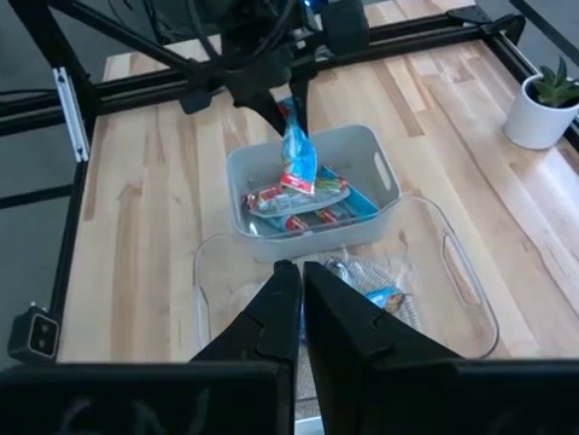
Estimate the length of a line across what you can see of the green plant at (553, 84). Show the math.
Physical span: about 5.9 cm
Endpoints: (541, 73), (576, 103)
Apparent span = sqrt((576 - 541)^2 + (103 - 73)^2) = 46 px
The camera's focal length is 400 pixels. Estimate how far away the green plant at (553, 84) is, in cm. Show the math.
Distance = focal length * physical span / apparent span = 400 * 5.9 / 46 = 51.3 cm
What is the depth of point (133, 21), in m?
1.648
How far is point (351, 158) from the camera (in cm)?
55.1
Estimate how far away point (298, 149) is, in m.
0.391
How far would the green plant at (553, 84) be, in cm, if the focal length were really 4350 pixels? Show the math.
Distance = focal length * physical span / apparent span = 4350 * 5.9 / 46 = 557.9 cm
